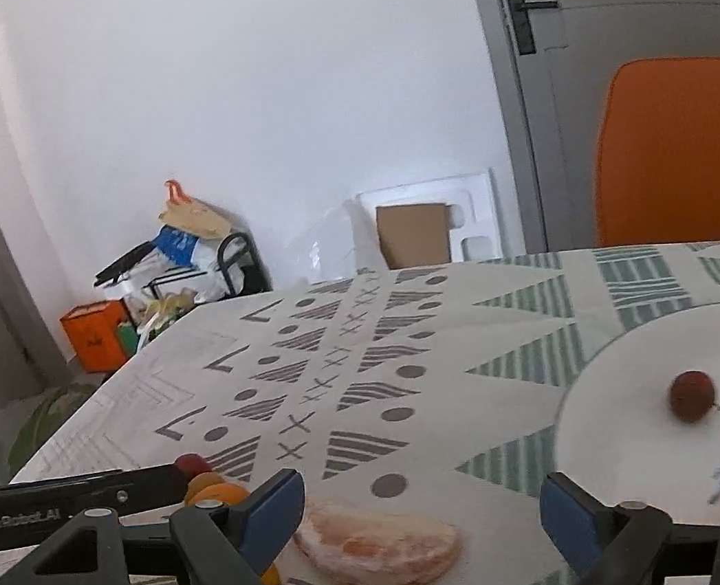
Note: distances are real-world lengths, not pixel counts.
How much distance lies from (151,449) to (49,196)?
8.006 feet

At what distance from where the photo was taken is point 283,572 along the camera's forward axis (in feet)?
0.698

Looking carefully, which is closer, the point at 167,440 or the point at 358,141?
the point at 167,440

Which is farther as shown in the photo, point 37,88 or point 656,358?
point 37,88

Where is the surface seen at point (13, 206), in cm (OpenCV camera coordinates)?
(-181.0, -50.2, 220.8)

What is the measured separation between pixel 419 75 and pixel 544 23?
1.389 feet

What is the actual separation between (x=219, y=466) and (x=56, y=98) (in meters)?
2.356

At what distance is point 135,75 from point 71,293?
126.1cm

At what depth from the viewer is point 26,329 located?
238.8cm

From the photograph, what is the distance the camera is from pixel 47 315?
2.412 m

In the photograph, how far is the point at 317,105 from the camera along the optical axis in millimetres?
1666

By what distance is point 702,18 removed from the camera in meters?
1.120

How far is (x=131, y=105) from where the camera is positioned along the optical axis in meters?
1.870

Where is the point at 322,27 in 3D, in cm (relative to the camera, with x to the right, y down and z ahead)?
(-14.2, -87.5, 153.6)

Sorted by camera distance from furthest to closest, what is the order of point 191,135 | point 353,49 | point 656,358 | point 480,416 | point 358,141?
point 191,135
point 358,141
point 353,49
point 480,416
point 656,358

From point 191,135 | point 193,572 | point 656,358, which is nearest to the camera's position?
point 193,572

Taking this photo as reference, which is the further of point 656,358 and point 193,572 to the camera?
point 656,358

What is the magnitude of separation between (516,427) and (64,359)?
9.277 feet

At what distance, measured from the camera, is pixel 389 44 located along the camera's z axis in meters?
1.498

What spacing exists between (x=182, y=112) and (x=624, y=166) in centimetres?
170.9

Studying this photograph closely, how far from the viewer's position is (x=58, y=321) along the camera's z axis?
8.071 feet

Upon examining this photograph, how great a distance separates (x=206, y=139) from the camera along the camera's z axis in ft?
6.049

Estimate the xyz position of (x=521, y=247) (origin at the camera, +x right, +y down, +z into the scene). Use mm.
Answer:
(534, -159, 1657)
